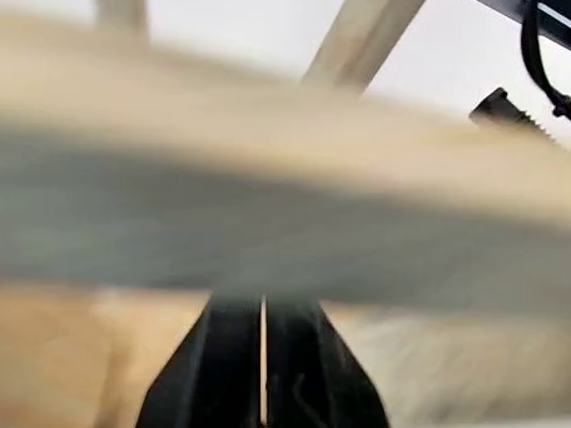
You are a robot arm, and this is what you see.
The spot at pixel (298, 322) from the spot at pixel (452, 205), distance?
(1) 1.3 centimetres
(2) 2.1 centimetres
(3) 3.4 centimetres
(3) 3.4 centimetres
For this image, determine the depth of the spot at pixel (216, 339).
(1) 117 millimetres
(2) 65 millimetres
(2) 65 millimetres
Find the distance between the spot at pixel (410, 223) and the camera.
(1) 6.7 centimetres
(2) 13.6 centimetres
(1) 6.7 centimetres
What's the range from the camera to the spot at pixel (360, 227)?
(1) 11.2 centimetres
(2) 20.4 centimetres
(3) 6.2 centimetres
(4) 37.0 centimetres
(3) 6.2 centimetres
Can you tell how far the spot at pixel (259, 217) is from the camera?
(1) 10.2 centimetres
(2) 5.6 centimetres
(2) 5.6 centimetres
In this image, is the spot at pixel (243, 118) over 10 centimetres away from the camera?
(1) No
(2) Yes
(1) No
